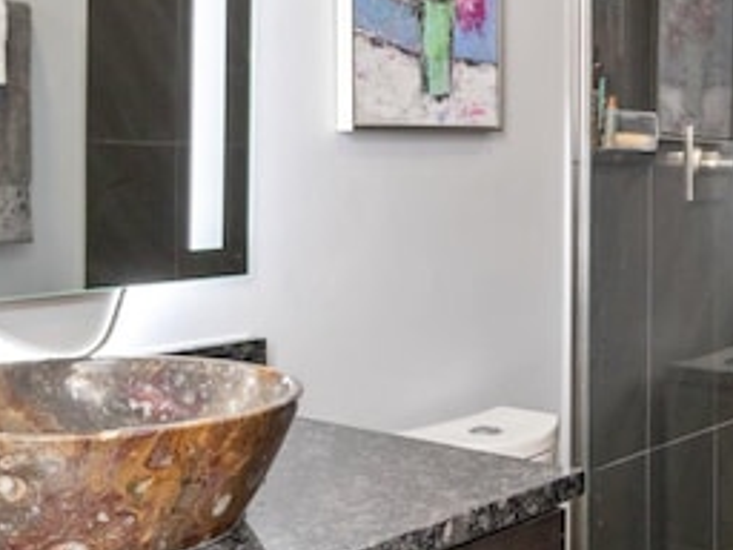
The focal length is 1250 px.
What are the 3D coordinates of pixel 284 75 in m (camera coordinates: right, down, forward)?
(-0.12, -0.29, 1.81)

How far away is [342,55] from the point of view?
73.8 inches

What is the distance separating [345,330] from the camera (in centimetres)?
192

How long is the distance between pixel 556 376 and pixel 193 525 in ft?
4.89

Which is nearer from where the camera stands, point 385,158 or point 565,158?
point 385,158

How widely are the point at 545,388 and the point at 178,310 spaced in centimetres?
96

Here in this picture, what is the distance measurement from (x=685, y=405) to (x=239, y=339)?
117 cm

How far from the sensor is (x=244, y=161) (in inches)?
69.0

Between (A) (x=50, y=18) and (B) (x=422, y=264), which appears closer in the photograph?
(A) (x=50, y=18)

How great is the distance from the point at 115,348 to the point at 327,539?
588 mm

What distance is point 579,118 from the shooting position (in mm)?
2407

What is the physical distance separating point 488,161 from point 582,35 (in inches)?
15.0

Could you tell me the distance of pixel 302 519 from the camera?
1141 millimetres

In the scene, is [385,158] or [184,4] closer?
[184,4]

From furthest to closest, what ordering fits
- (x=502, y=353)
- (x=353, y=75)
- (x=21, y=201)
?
(x=502, y=353), (x=353, y=75), (x=21, y=201)

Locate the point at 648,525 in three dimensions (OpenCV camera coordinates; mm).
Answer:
(579, 512, 2547)

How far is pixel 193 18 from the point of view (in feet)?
5.45

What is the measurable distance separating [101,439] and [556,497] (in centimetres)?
49

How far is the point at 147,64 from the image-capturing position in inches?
63.2

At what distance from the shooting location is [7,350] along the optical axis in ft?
4.80

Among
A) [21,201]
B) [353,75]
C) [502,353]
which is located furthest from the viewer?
[502,353]

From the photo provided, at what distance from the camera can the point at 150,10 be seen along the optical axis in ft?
5.26

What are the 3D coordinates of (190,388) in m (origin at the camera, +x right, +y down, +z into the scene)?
(-0.18, 0.12, 1.34)
